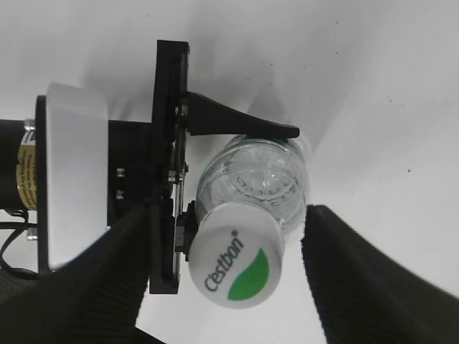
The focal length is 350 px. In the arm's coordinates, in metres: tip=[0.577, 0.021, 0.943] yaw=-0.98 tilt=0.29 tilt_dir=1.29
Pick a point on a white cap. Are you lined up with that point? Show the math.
White cap: at (237, 251)
Spot straight below the gripper: (227, 232)
Gap right in the image: about 0.004 m
Gap up in the image: about -0.003 m
Image right, in the arm's axes = (cos(yaw), sin(yaw)) = (cos(-0.98), sin(-0.98)) = (0.557, -0.830)
Image up, in the arm's axes = (-sin(yaw), cos(yaw)) = (0.830, 0.557)
Move = gap right * image right + gap up * image up = 0.004 * (0.557, -0.830) + (-0.003) * (0.830, 0.557) = (0.000, -0.005) m
Goal = tip + move = (0.577, 0.021) + (0.000, -0.005) = (0.577, 0.016) m
Length of the move = sqrt(0.000^2 + (-0.005)^2) = 0.005 m
Lined up (within 0.02 m)? 0.005 < 0.02, so yes
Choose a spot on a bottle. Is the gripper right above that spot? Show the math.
Bottle: at (252, 195)
Spot straight below the gripper: (227, 232)
Gap right in the image: about 0.004 m
Gap up in the image: about -0.001 m
Image right, in the arm's axes = (cos(yaw), sin(yaw)) = (cos(-0.98), sin(-0.98)) = (0.557, -0.830)
Image up, in the arm's axes = (-sin(yaw), cos(yaw)) = (0.830, 0.557)
Move = gap right * image right + gap up * image up = 0.004 * (0.557, -0.830) + (-0.001) * (0.830, 0.557) = (0.001, -0.004) m
Goal = tip + move = (0.577, 0.021) + (0.001, -0.004) = (0.578, 0.017) m
Length of the move = sqrt(0.001^2 + (-0.004)^2) = 0.004 m
Lined up (within 0.02 m)? 0.004 < 0.02, so yes
